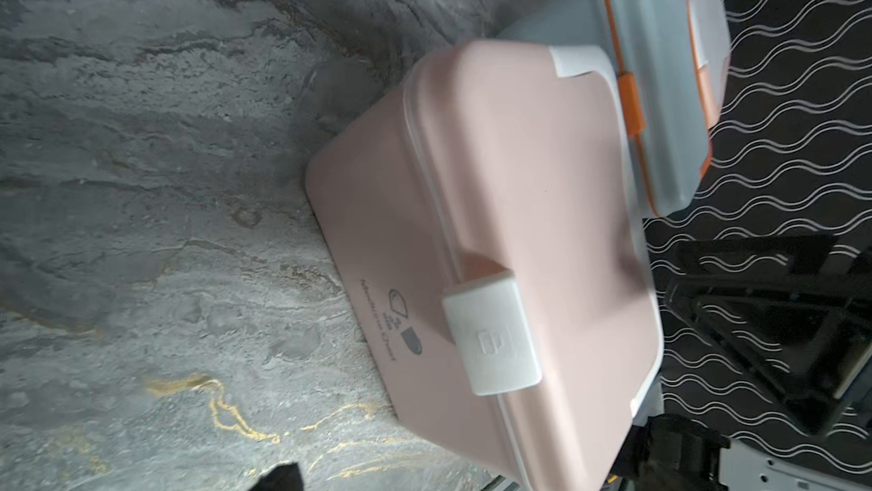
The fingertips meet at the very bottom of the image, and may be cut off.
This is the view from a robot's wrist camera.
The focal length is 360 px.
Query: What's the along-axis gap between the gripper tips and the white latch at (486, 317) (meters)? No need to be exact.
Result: 0.07 m along the approach axis.
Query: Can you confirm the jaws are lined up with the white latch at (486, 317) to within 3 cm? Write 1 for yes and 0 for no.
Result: 1
